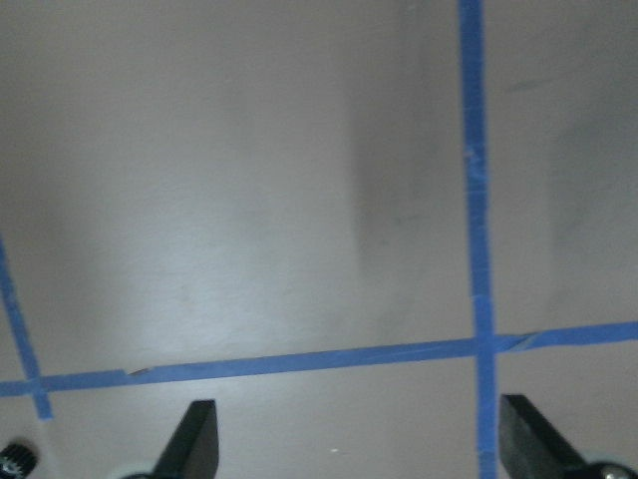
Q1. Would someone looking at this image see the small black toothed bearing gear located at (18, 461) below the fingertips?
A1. Yes.

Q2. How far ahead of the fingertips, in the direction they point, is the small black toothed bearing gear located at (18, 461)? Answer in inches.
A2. 4.0 in.

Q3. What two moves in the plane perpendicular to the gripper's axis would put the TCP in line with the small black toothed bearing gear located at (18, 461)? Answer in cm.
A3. Left: 19.1 cm / down: 8.5 cm.

